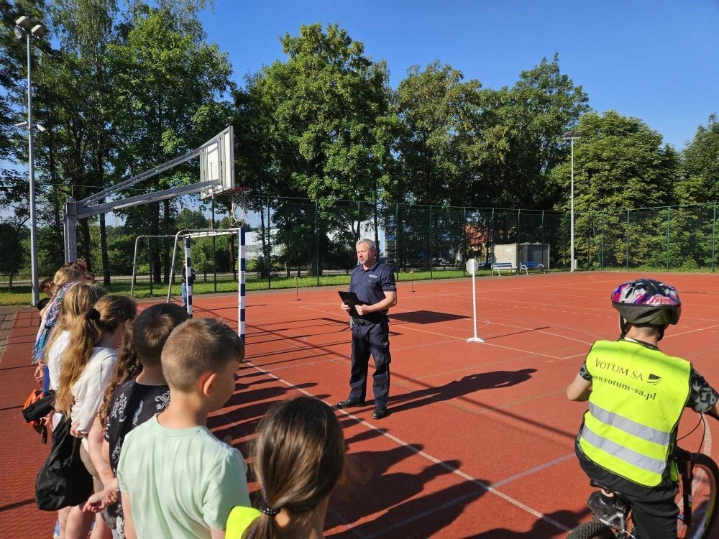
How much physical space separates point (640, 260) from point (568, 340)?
94.3ft

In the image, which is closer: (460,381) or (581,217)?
(460,381)

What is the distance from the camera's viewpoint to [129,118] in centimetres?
2548

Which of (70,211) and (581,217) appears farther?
(581,217)

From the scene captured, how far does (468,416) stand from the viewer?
203 inches

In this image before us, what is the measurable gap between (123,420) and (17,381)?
6.25 m

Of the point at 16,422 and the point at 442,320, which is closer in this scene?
the point at 16,422

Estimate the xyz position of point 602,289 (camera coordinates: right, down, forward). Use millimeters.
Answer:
(10129, 855, 19922)

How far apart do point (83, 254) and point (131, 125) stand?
24.2ft

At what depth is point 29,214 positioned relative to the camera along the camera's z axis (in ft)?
77.4

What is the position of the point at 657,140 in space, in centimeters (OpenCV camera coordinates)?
(2342, -1014, 3750)

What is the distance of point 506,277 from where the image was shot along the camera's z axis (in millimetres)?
28703

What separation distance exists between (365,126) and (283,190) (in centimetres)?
704

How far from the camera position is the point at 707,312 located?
508 inches

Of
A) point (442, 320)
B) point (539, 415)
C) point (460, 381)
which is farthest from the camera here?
point (442, 320)

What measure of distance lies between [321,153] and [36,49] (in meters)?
16.3

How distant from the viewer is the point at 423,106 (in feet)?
121

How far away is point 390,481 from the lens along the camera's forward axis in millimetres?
3725

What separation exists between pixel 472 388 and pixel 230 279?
1821 centimetres

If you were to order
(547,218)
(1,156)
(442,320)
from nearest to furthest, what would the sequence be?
(442,320) → (1,156) → (547,218)

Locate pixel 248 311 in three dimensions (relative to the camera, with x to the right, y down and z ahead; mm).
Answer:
(-3286, 1244, 14117)

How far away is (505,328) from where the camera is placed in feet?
35.3

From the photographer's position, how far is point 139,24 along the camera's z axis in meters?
27.1
